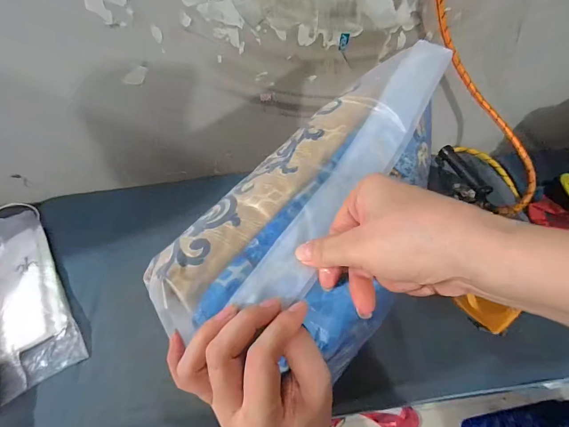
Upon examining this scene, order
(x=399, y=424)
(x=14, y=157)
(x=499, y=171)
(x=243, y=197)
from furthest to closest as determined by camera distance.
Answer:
(x=399, y=424), (x=499, y=171), (x=14, y=157), (x=243, y=197)

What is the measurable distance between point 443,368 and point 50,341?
786 millimetres

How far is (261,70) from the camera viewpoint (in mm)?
637

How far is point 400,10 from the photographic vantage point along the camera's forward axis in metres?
0.574

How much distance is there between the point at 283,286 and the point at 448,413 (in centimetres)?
134.1

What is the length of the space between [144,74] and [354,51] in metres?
0.445

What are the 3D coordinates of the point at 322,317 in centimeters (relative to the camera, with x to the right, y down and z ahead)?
(2.7, 7.5, 21.5)

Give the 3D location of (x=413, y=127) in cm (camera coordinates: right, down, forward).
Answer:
(13.1, -8.7, 30.2)

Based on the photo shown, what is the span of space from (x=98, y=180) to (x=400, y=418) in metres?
1.341

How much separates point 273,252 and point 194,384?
10.0 cm

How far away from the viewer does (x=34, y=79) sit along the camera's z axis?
0.700 metres

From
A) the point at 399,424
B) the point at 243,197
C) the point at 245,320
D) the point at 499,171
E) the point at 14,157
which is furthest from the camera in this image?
the point at 399,424

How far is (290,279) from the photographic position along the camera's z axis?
0.221 metres

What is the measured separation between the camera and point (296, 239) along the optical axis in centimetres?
23.7

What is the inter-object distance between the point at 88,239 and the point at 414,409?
1.289 m

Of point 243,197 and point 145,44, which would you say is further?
point 145,44

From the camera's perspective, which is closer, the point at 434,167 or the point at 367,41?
the point at 367,41

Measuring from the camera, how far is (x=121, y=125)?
716mm

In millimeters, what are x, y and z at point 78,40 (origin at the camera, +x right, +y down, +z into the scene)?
(-547, -459, 787)

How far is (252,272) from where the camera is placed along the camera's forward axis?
219 mm

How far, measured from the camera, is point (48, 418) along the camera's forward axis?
1.781 ft

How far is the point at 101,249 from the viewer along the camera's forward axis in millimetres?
755

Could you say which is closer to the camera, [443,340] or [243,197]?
[243,197]
